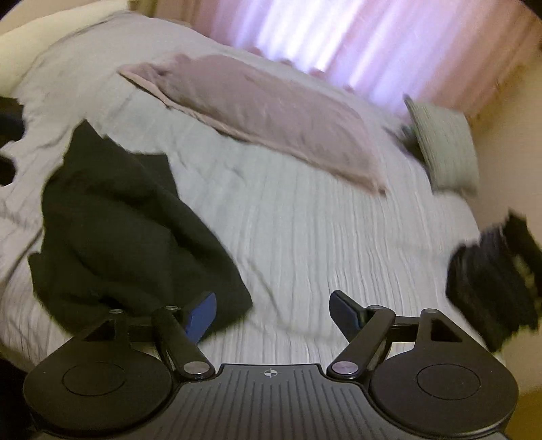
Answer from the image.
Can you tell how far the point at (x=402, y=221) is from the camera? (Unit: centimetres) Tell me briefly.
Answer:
Looks like 62.5 centimetres.
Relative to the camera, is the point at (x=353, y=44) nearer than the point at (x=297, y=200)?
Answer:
No
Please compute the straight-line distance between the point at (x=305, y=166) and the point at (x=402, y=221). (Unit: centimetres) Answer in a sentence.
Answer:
It comes to 31.1 centimetres.
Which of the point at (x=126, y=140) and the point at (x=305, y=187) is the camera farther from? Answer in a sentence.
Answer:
The point at (x=305, y=187) is deeper.
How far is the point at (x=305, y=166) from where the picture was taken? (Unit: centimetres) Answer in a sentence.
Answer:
Its depth is about 58.2 centimetres.
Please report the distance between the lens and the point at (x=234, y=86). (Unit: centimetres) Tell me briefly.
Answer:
Maybe 53.8 centimetres.
